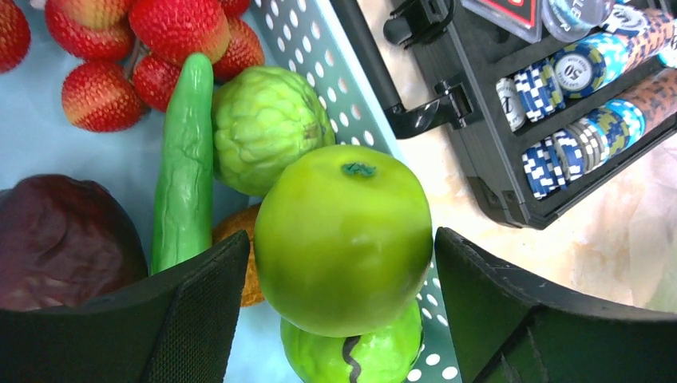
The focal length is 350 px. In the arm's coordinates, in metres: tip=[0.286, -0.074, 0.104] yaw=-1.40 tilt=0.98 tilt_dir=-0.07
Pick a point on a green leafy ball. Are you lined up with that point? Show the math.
Green leafy ball: pixel (264, 128)
Where the gripper would land if lowered vertically: (344, 236)
Error right in the picture ≈ -0.032 m
Error up in the picture ≈ 0.048 m
Picture right, in the arm's axes = (cos(yaw), sin(yaw)) = (cos(-1.40), sin(-1.40)) = (0.170, -0.985)
Picture up, in the arm's axes = (-sin(yaw), cos(yaw)) = (0.985, 0.170)
Move = error right × picture right + error up × picture up = -0.032 × (0.170, -0.985) + 0.048 × (0.985, 0.170) = (0.042, 0.040) m
Target = tip + move = (0.286, -0.074) + (0.042, 0.040) = (0.328, -0.034) m
Length of the move = √(0.042² + 0.040²) = 0.058 m
Lined up (within 0.02 m)? 0.058 ≥ 0.02, so no
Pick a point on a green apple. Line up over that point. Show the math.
Green apple: pixel (343, 231)
Where the gripper would land if lowered vertically: (344, 236)
Error right in the picture ≈ -0.011 m
Error up in the picture ≈ 0.003 m
Picture right, in the arm's axes = (cos(yaw), sin(yaw)) = (cos(-1.40), sin(-1.40)) = (0.170, -0.985)
Picture up, in the arm's axes = (-sin(yaw), cos(yaw)) = (0.985, 0.170)
Move = error right × picture right + error up × picture up = -0.011 × (0.170, -0.985) + 0.003 × (0.985, 0.170) = (0.001, 0.011) m
Target = tip + move = (0.286, -0.074) + (0.001, 0.011) = (0.287, -0.063) m
Length of the move = √(0.001² + 0.011²) = 0.011 m
Lined up to begin with (within 0.02 m)? 0.011 < 0.02, so yes
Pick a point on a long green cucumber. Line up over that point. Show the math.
Long green cucumber: pixel (185, 159)
Where the gripper would land if lowered vertically: (344, 236)
Error right in the picture ≈ -0.066 m
Error up in the picture ≈ 0.033 m
Picture right, in the arm's axes = (cos(yaw), sin(yaw)) = (cos(-1.40), sin(-1.40)) = (0.170, -0.985)
Picture up, in the arm's axes = (-sin(yaw), cos(yaw)) = (0.985, 0.170)
Move = error right × picture right + error up × picture up = -0.066 × (0.170, -0.985) + 0.033 × (0.985, 0.170) = (0.021, 0.071) m
Target = tip + move = (0.286, -0.074) + (0.021, 0.071) = (0.307, -0.003) m
Length of the move = √(0.021² + 0.071²) = 0.074 m
Lined up to begin with (within 0.02 m)? 0.074 ≥ 0.02, so no
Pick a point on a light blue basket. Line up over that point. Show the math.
Light blue basket: pixel (319, 48)
Where the gripper would land if lowered vertically: (344, 236)
Error right in the picture ≈ -0.006 m
Error up in the picture ≈ 0.092 m
Picture right, in the arm's axes = (cos(yaw), sin(yaw)) = (cos(-1.40), sin(-1.40)) = (0.170, -0.985)
Picture up, in the arm's axes = (-sin(yaw), cos(yaw)) = (0.985, 0.170)
Move = error right × picture right + error up × picture up = -0.006 × (0.170, -0.985) + 0.092 × (0.985, 0.170) = (0.090, 0.022) m
Target = tip + move = (0.286, -0.074) + (0.090, 0.022) = (0.376, -0.052) m
Length of the move = √(0.090² + 0.022²) = 0.093 m
Lined up to begin with (within 0.02 m)? 0.093 ≥ 0.02, so no
